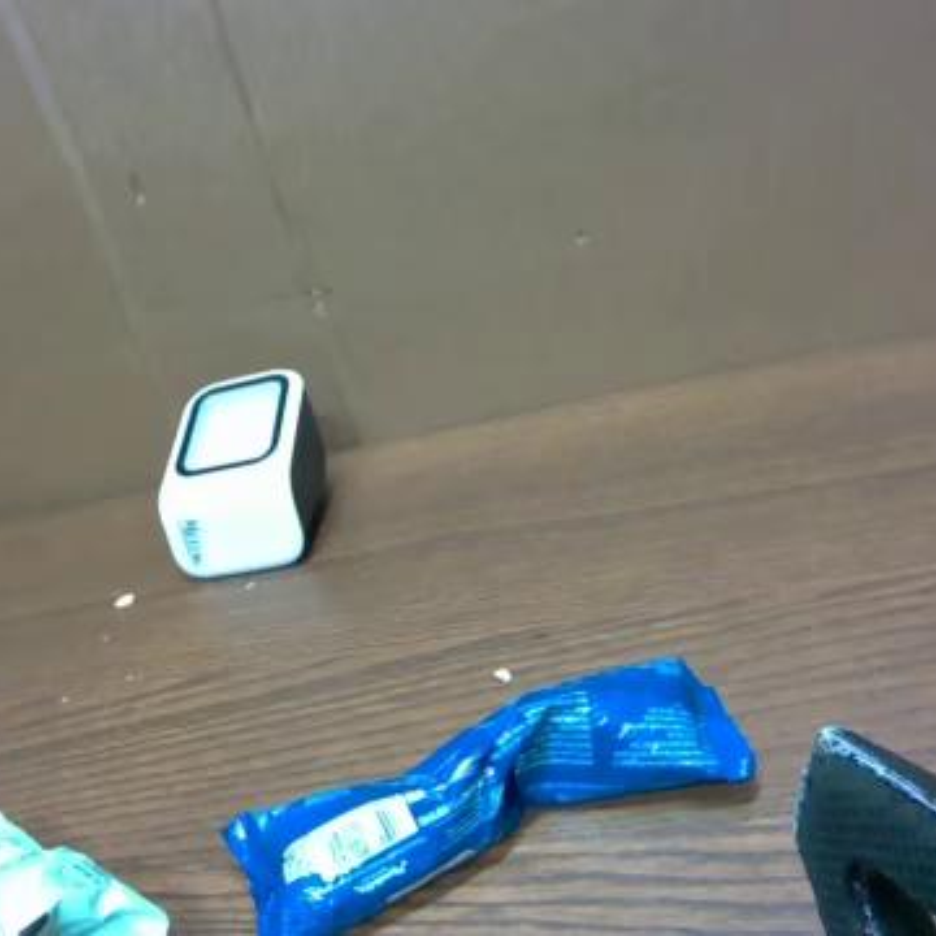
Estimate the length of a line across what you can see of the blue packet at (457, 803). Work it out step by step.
Actual span ≈ 17.9 cm
Edges: (250, 880), (721, 706)
Span in pixels = √((721 - 250)² + (880 - 706)²) = 502 px
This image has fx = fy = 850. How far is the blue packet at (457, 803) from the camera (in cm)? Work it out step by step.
Depth = focal length · actual span / span in pixels = 850 · 17.9 / 502 = 30.3 cm
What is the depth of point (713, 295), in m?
0.578
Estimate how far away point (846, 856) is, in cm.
8.5
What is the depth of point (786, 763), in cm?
29.9
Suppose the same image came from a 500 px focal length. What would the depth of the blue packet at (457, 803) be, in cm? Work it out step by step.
Depth = focal length · actual span / span in pixels = 500 · 17.9 / 502 = 17.8 cm
